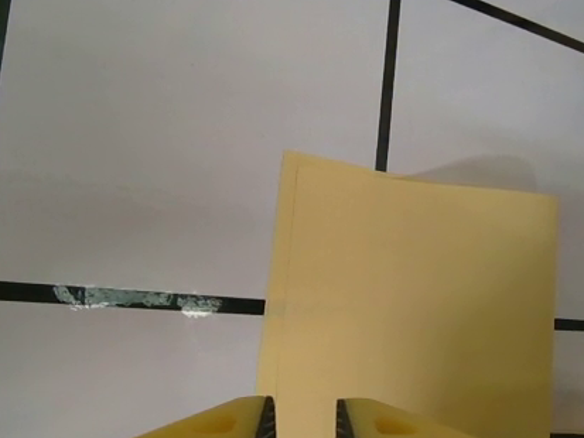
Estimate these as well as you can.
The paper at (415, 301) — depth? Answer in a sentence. The distance between the lens and the paper at (415, 301) is 6.4 in.
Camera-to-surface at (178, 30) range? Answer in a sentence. In camera coordinates, the surface at (178, 30) has a depth of 5.3 in.
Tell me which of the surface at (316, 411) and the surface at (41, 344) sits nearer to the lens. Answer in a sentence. For the surface at (316, 411) versus the surface at (41, 344), closer to the camera is the surface at (41, 344).
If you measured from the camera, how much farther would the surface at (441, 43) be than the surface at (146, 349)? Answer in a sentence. The additional distance from the camera to the surface at (441, 43), beyond the surface at (146, 349), is 1.7 in.
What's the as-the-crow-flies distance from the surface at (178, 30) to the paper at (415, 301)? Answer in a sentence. The actual distance between the surface at (178, 30) and the paper at (415, 301) is close to 3.9 in.
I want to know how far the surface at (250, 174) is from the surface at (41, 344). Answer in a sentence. The 3D distance between the surface at (250, 174) and the surface at (41, 344) comes to 2.4 in.
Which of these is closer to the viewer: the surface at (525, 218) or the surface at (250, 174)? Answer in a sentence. Of the surface at (250, 174) and the surface at (525, 218), the one nearer the lens is the surface at (250, 174).
